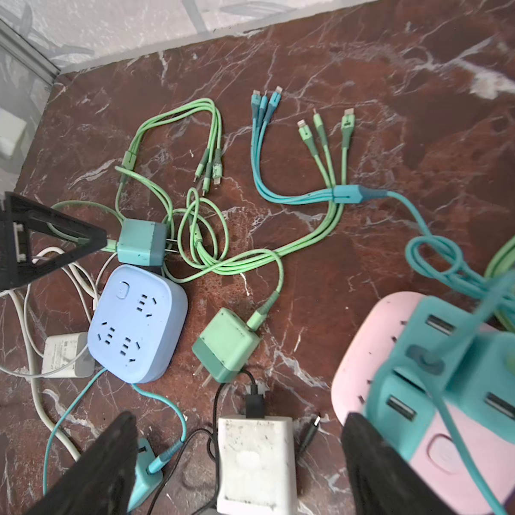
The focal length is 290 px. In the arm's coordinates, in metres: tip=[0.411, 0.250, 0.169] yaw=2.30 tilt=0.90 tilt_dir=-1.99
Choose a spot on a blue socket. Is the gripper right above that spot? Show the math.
Blue socket: pixel (137, 326)
Spot straight below the gripper: (326, 389)
Error right in the image ≈ -0.167 m
Error up in the image ≈ 0.052 m
Image right, in the arm's axes = (cos(yaw), sin(yaw)) = (cos(2.30), sin(2.30)) = (-0.666, 0.746)
Image up, in the arm's axes = (-sin(yaw), cos(yaw)) = (-0.746, -0.666)
Move = error right × image right + error up × image up = -0.167 × (-0.666, 0.746) + 0.052 × (-0.746, -0.666) = (0.072, -0.159) m
Target = tip + move = (0.411, 0.250) + (0.072, -0.159) = (0.483, 0.091) m
Length of the move = √(0.072² + (-0.159)²) = 0.175 m
Lined up (within 0.02 m)? 0.175 ≥ 0.02, so no
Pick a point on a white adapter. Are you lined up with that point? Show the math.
White adapter: pixel (255, 460)
Spot straight below the gripper: (326, 389)
Error right in the image ≈ -0.047 m
Error up in the image ≈ -0.042 m
Image right, in the arm's axes = (cos(yaw), sin(yaw)) = (cos(2.30), sin(2.30)) = (-0.666, 0.746)
Image up, in the arm's axes = (-sin(yaw), cos(yaw)) = (-0.746, -0.666)
Move = error right × image right + error up × image up = -0.047 × (-0.666, 0.746) + (-0.042) × (-0.746, -0.666) = (0.063, -0.007) m
Target = tip + move = (0.411, 0.250) + (0.063, -0.007) = (0.474, 0.243) m
Length of the move = √(0.063² + (-0.007)²) = 0.063 m
Lined up (within 0.02 m)? 0.063 ≥ 0.02, so no
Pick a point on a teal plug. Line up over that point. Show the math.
Teal plug: pixel (142, 242)
Spot straight below the gripper: (326, 389)
Error right in the image ≈ -0.160 m
Error up in the image ≈ 0.128 m
Image right, in the arm's axes = (cos(yaw), sin(yaw)) = (cos(2.30), sin(2.30)) = (-0.666, 0.746)
Image up, in the arm's axes = (-sin(yaw), cos(yaw)) = (-0.746, -0.666)
Move = error right × image right + error up × image up = -0.160 × (-0.666, 0.746) + 0.128 × (-0.746, -0.666) = (0.011, -0.205) m
Target = tip + move = (0.411, 0.250) + (0.011, -0.205) = (0.422, 0.045) m
Length of the move = √(0.011² + (-0.205)²) = 0.205 m
Already lined up (within 0.02 m)? 0.205 ≥ 0.02, so no
